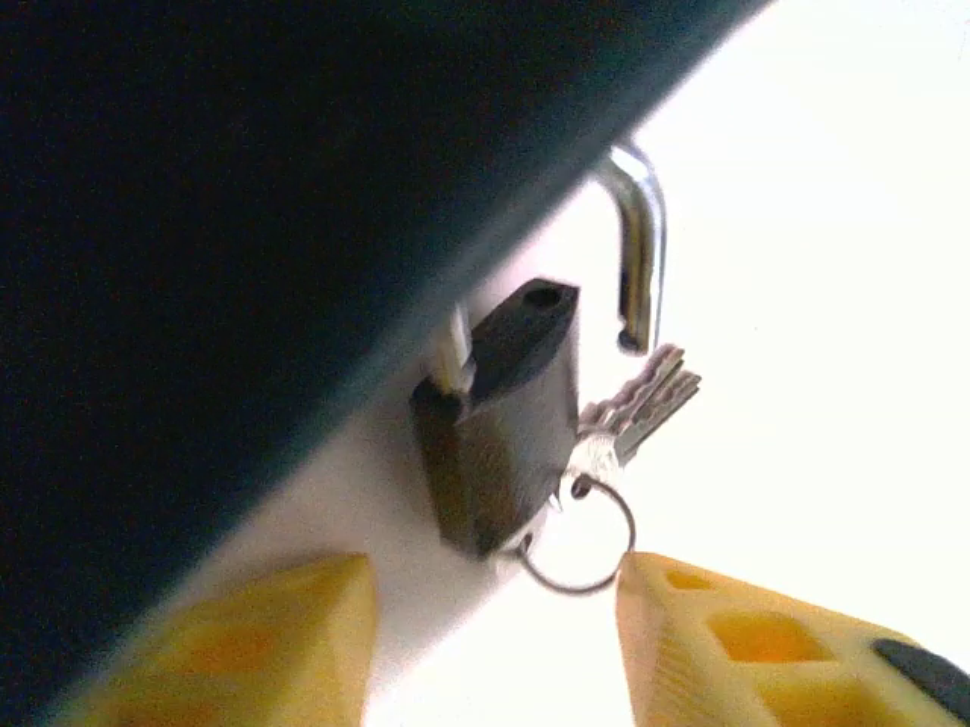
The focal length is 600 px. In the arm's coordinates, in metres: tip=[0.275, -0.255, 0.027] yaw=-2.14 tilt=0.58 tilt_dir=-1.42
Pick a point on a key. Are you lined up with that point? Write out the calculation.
Key: at (644, 400)
Spot straight below the gripper: (468, 559)
Gap right in the picture ≈ 0.037 m
Gap up in the picture ≈ 0.026 m
Picture right, in the arm's axes = (cos(yaw), sin(yaw)) = (cos(-2.14), sin(-2.14)) = (-0.539, -0.842)
Picture up, in the arm's axes = (-sin(yaw), cos(yaw)) = (0.842, -0.539)
Move = gap right × picture right + gap up × picture up = 0.037 × (-0.539, -0.842) + 0.026 × (0.842, -0.539) = (0.002, -0.045) m
Goal = tip + move = (0.275, -0.255) + (0.002, -0.045) = (0.277, -0.300) m
Distance to move = √(0.002² + (-0.045)²) = 0.045 m
Lined up (within 0.02 m)? 0.045 ≥ 0.02, so no
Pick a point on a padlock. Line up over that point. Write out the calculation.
Padlock: at (500, 426)
Spot straight below the gripper: (468, 559)
Gap right in the picture ≈ -0.006 m (as if seen from straight overhead; perspective puts the point's pixel right of the landing spot)
Gap up in the picture ≈ 0.028 m
Picture right, in the arm's axes = (cos(yaw), sin(yaw)) = (cos(-2.14), sin(-2.14)) = (-0.539, -0.842)
Picture up, in the arm's axes = (-sin(yaw), cos(yaw)) = (0.842, -0.539)
Move = gap right × picture right + gap up × picture up = -0.006 × (-0.539, -0.842) + 0.028 × (0.842, -0.539) = (0.027, -0.010) m
Goal = tip + move = (0.275, -0.255) + (0.027, -0.010) = (0.302, -0.265) m
Distance to move = √(0.027² + (-0.010)²) = 0.029 m
Lined up before the move (within 0.02 m)? 0.029 ≥ 0.02, so no
